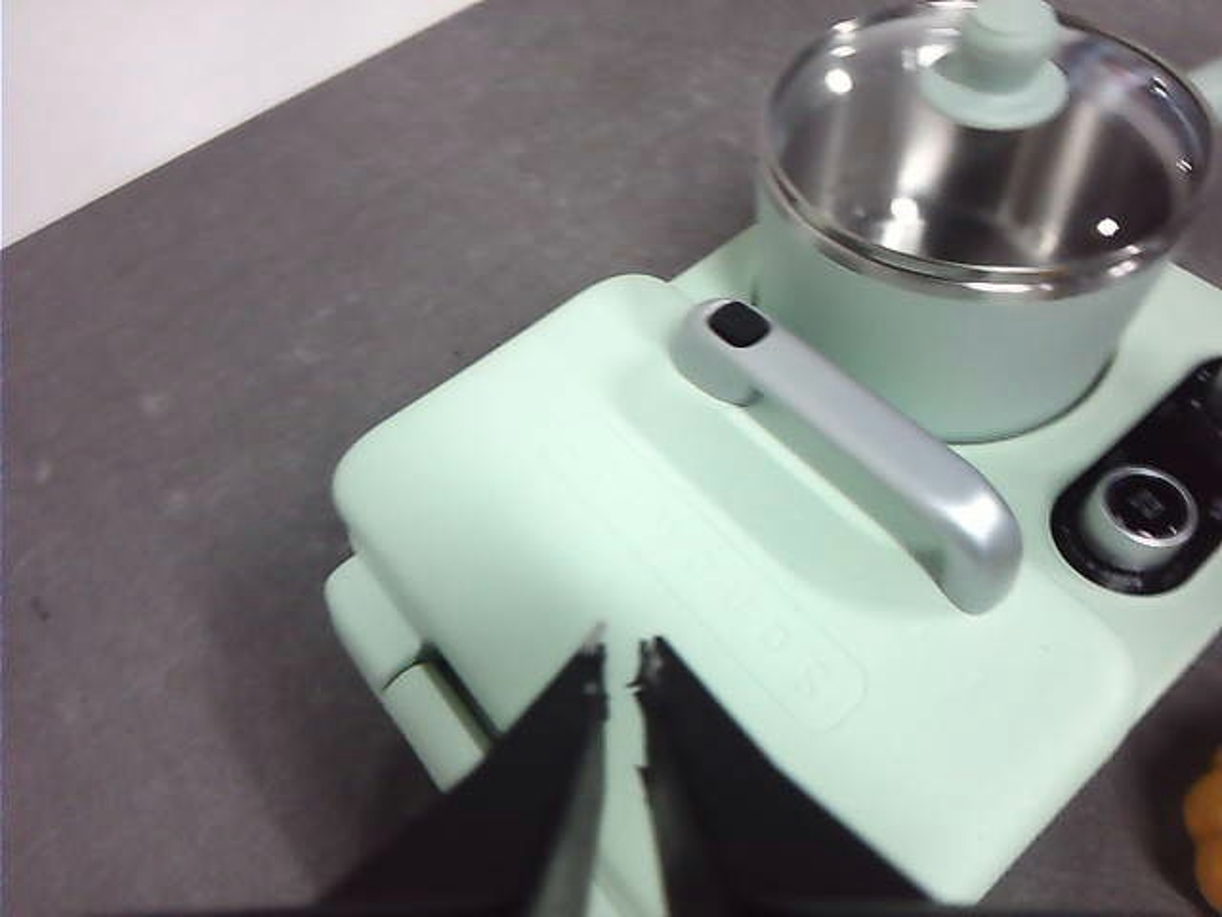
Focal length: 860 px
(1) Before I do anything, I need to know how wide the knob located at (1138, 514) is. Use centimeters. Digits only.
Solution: 3.7
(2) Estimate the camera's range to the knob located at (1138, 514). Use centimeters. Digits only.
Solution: 30.3
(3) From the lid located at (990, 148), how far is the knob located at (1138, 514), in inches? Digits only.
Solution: 5.4
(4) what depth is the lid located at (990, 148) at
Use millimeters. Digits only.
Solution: 303
